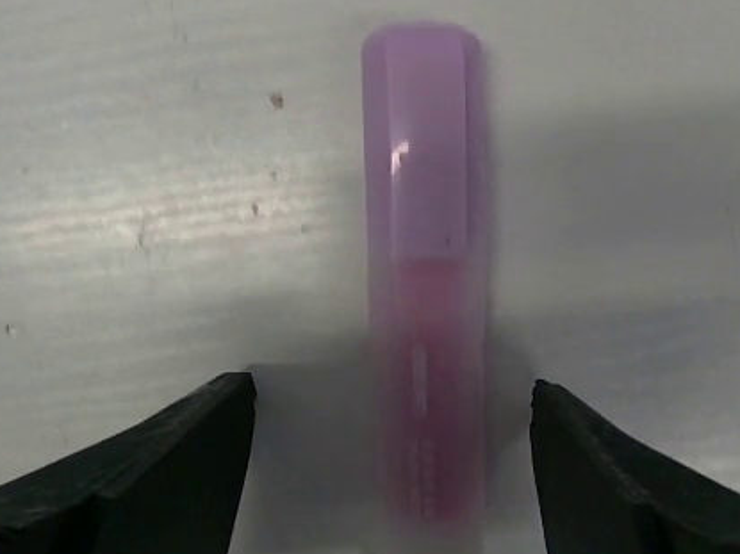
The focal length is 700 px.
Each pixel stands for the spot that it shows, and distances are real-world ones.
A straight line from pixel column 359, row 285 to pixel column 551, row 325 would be 0.042 metres long.
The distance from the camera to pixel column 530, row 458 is 0.152 metres.
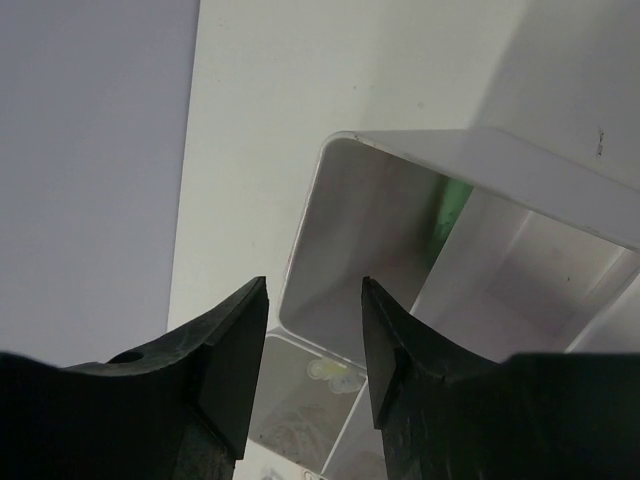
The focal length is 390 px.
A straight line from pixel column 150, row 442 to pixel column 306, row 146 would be 0.286 metres long.
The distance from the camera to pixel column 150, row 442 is 0.060 metres.
